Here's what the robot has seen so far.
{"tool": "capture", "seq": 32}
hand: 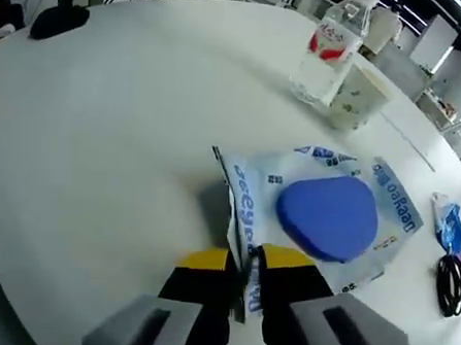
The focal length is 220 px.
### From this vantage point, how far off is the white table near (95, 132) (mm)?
143 millimetres

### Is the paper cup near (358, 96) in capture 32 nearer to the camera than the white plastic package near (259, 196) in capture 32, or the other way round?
the white plastic package

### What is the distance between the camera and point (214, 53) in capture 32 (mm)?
264 millimetres

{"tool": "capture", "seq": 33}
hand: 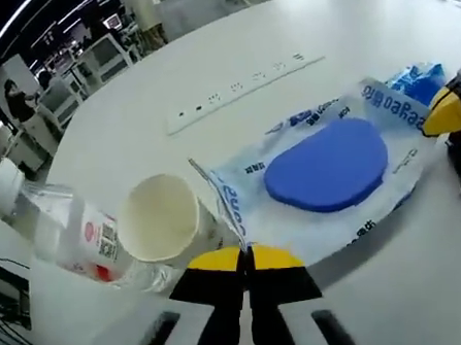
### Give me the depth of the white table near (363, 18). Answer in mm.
362 millimetres

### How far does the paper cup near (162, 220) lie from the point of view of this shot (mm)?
139 millimetres

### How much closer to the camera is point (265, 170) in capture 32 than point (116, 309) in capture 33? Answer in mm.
31 millimetres

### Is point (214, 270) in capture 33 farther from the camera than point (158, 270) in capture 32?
nope

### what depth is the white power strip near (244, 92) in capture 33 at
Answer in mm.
326 millimetres

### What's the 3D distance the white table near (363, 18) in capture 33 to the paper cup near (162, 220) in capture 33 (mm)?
596 millimetres

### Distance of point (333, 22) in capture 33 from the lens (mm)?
387 millimetres

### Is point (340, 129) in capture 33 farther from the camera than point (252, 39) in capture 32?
nope

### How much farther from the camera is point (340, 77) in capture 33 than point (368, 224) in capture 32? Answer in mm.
105 millimetres

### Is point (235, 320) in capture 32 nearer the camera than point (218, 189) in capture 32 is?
yep

